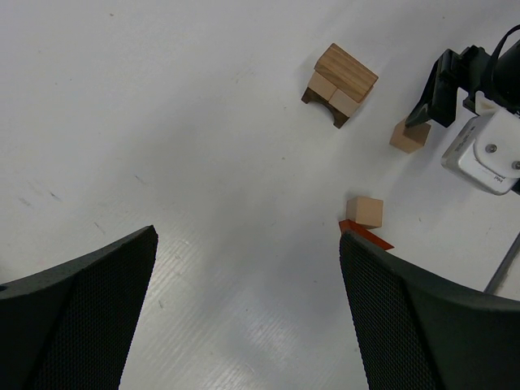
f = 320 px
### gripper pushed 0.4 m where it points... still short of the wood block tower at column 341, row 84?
no

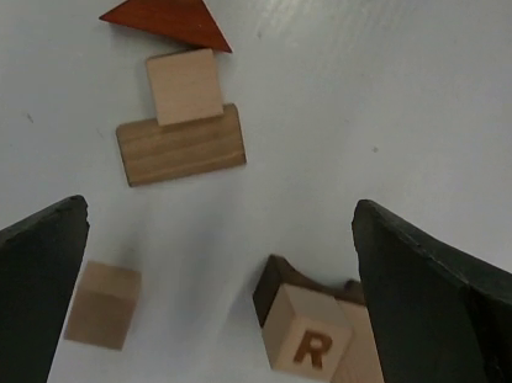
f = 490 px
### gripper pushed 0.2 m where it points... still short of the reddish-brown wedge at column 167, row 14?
no

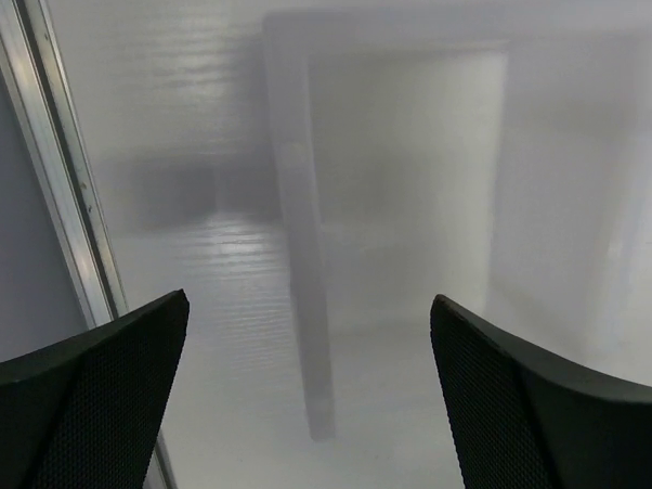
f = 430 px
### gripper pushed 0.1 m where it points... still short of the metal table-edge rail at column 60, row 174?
no

